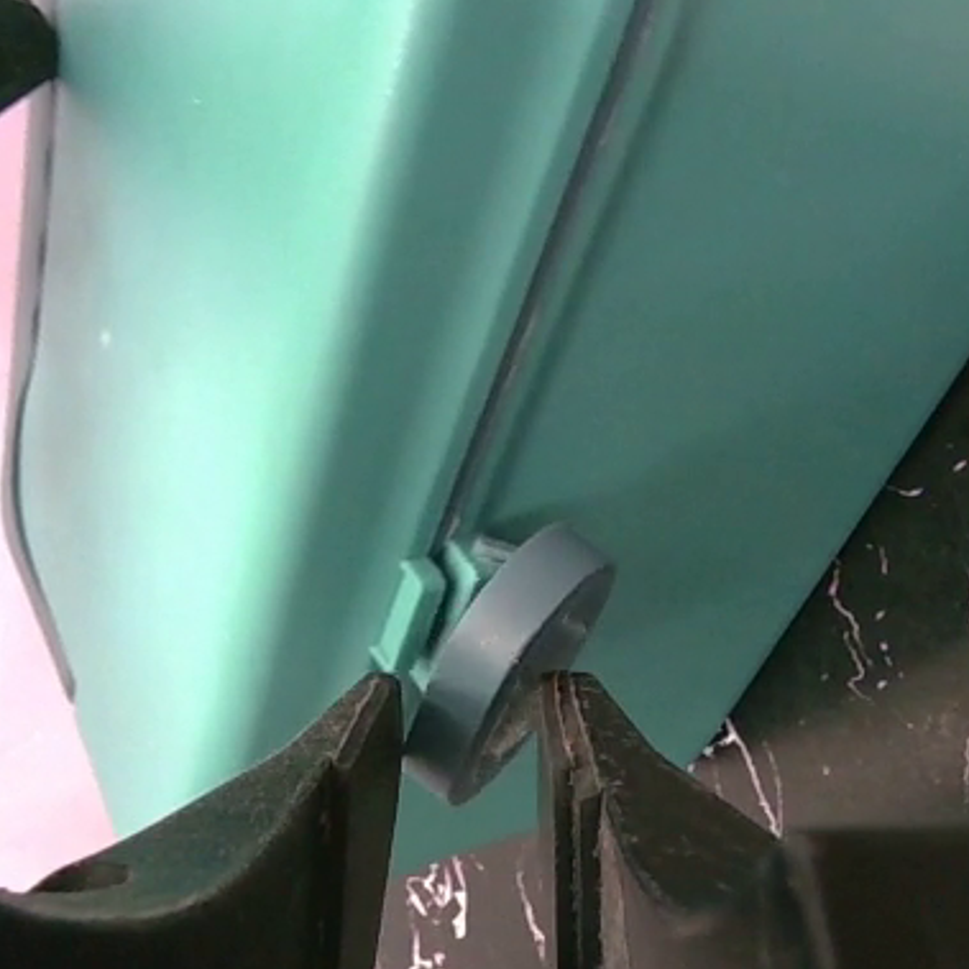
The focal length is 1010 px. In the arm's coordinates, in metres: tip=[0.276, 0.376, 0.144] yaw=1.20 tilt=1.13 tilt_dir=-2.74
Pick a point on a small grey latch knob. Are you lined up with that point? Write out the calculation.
Small grey latch knob: at (517, 640)
Spot straight below the gripper: (468, 690)
Gap right in the picture ≈ 0.012 m
Gap up in the picture ≈ 0.010 m
Picture right, in the arm's axes = (cos(yaw), sin(yaw)) = (cos(1.20), sin(1.20)) = (0.362, 0.932)
Picture up, in the arm's axes = (-sin(yaw), cos(yaw)) = (-0.932, 0.362)
Move = gap right · picture right + gap up · picture up = 0.012 · (0.362, 0.932) + 0.010 · (-0.932, 0.362) = (-0.005, 0.015) m
Goal = tip + move = (0.276, 0.376) + (-0.005, 0.015) = (0.271, 0.391) m
Length of the move = √((-0.005)² + 0.015²) = 0.016 m
Lined up (within 0.02 m)? 0.016 < 0.02, so yes
